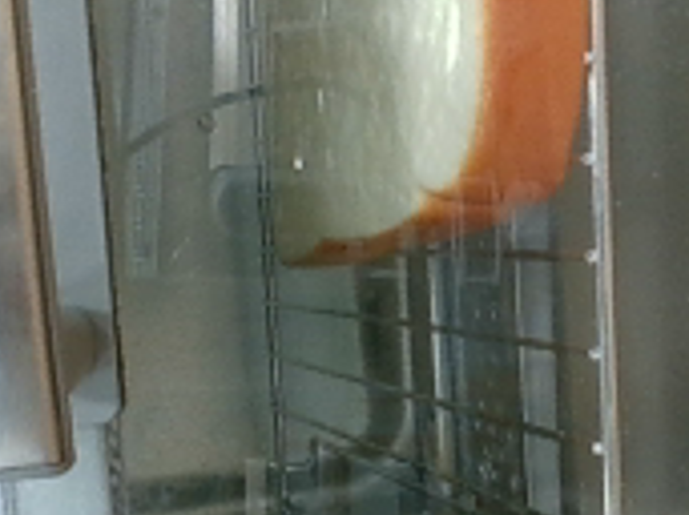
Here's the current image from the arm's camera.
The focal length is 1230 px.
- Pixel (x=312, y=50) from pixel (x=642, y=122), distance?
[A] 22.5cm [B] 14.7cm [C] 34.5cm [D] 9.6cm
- D
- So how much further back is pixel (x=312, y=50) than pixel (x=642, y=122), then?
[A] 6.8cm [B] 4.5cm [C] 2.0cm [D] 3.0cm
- A
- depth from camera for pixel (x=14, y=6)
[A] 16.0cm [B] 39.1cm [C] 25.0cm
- A
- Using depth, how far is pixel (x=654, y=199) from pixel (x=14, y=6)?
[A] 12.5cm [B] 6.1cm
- A
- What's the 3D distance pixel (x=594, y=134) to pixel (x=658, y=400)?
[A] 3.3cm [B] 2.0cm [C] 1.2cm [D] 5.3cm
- D
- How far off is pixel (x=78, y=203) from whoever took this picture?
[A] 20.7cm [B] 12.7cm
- A
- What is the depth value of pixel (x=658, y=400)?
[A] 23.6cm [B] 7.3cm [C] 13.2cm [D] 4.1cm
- A
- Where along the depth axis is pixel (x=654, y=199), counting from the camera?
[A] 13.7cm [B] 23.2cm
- B
